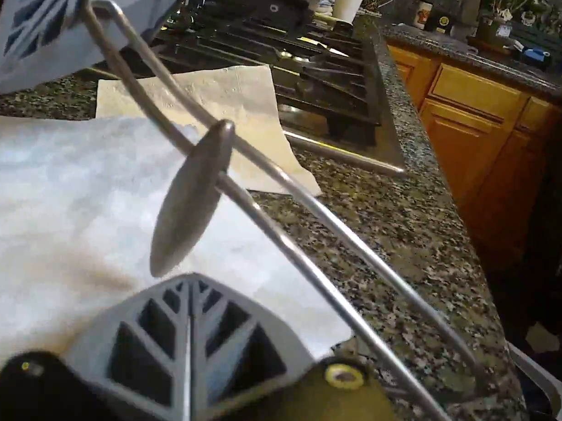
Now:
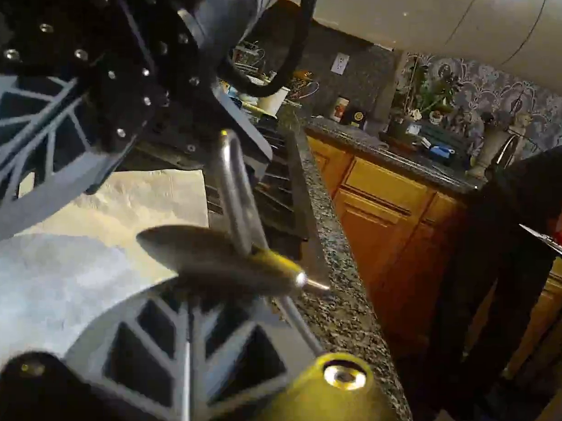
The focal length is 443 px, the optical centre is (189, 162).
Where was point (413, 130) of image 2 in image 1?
[503, 32]
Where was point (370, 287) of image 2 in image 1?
[461, 200]
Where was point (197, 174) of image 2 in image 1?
[265, 68]
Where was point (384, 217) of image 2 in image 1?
[475, 127]
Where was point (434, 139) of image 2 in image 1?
[527, 41]
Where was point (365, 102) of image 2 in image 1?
[450, 6]
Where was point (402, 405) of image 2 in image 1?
[476, 271]
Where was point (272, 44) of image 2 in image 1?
out of view
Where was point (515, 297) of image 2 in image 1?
out of view
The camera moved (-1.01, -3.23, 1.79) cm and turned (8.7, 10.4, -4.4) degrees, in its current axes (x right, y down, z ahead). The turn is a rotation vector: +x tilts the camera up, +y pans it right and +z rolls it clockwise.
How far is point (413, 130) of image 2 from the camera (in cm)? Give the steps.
In image 1: (503, 32)
Lens distortion: too large to triangulate
Estimated depth ≈ 216.8 cm
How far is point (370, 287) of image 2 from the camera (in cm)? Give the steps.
In image 1: (461, 200)
Lens distortion: too large to triangulate
Estimated depth ≈ 199.6 cm
